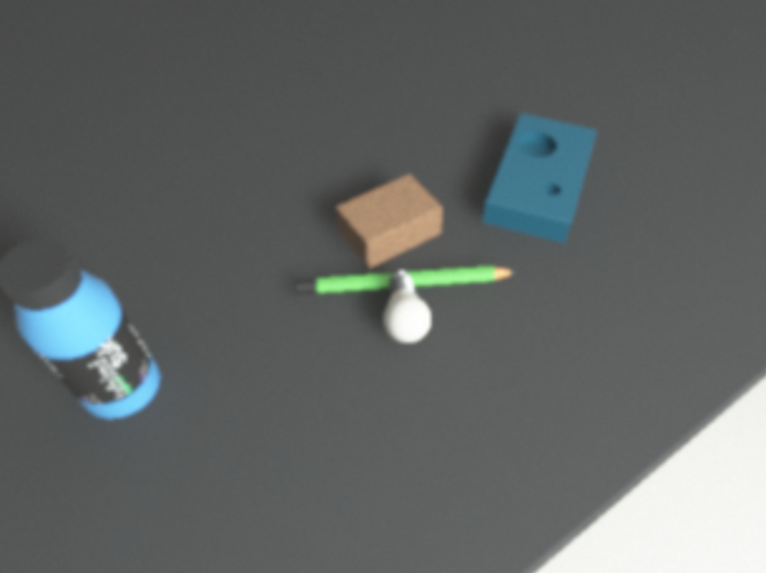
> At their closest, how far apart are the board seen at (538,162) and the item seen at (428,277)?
about 39mm
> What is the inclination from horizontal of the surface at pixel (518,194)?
about 1°
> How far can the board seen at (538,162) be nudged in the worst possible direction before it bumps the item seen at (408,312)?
about 79mm
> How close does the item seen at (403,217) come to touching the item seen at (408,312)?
about 24mm
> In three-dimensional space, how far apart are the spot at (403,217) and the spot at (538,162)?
about 112mm
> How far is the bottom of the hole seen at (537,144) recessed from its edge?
about 9mm
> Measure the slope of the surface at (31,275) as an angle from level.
about 1°
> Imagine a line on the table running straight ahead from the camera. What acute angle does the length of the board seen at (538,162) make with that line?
about 22°
